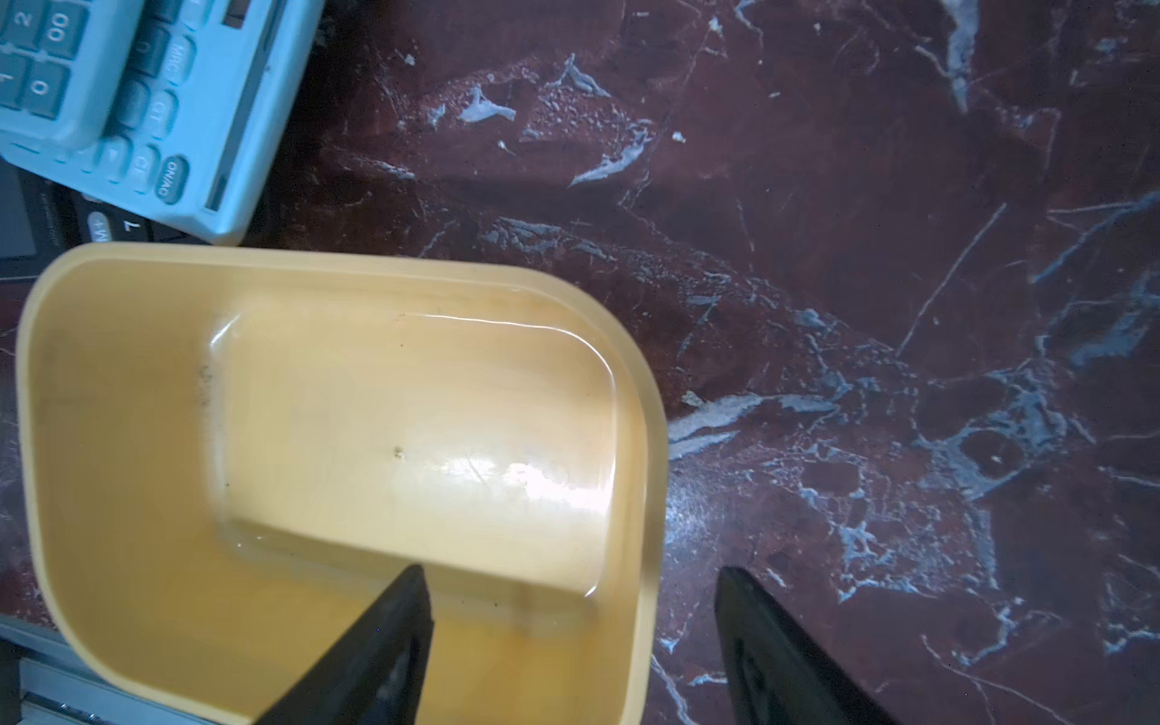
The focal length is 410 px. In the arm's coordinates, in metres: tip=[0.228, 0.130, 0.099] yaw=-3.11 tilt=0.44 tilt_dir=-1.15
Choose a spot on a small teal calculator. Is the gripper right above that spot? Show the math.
Small teal calculator: at (147, 92)
Going straight down, the gripper lands at: (607, 467)
Offset right in the image: about -0.188 m
Offset up in the image: about 0.147 m
Image right, in the arm's axes = (cos(yaw), sin(yaw)) = (cos(-3.11), sin(-3.11)) = (-1.000, -0.032)
Image up, in the arm's axes = (-sin(yaw), cos(yaw)) = (0.032, -1.000)
Move = offset right * image right + offset up * image up = -0.188 * (-1.000, -0.032) + 0.147 * (0.032, -1.000) = (0.193, -0.141) m
New position = tip + move = (0.228, 0.130) + (0.193, -0.141) = (0.421, -0.011) m
Length of the move = sqrt(0.193^2 + (-0.141)^2) = 0.239 m
Lined up (within 0.02 m)? 0.239 >= 0.02, so no
